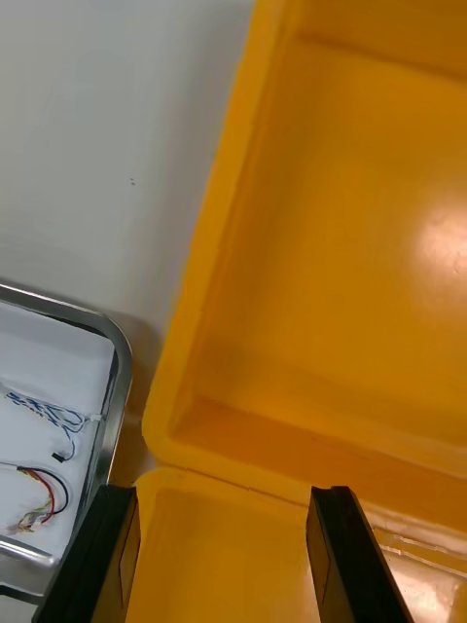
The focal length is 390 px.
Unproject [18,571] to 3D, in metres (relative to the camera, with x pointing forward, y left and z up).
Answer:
(0.325, 0.176, -0.223)

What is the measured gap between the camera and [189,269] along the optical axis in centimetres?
22.1

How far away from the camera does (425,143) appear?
26.0cm

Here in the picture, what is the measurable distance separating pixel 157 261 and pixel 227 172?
101mm

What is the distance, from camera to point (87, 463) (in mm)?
320

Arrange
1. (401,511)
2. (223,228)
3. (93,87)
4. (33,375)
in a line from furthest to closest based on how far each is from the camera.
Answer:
1. (33,375)
2. (93,87)
3. (401,511)
4. (223,228)

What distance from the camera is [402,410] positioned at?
11.49 inches

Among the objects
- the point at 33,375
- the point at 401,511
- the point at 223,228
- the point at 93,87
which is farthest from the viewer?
the point at 33,375

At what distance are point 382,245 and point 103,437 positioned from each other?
25.1cm

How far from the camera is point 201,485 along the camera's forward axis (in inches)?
9.58

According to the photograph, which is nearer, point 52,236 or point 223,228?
point 223,228

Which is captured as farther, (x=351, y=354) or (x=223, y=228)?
(x=351, y=354)

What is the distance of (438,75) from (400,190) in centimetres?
7.6

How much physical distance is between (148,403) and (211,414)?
6.4 cm

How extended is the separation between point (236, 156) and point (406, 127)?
13.3 cm

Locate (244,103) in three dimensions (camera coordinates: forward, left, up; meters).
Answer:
(0.208, -0.011, 0.113)

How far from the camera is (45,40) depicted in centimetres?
26.8

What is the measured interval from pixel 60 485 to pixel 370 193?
0.34 metres

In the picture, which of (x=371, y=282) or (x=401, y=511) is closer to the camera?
(x=401, y=511)

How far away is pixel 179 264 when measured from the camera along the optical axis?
0.947 feet

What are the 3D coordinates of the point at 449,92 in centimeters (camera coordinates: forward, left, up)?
(25.4, -15.0, 14.6)

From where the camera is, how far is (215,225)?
0.710 ft

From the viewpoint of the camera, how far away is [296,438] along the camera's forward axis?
0.29m
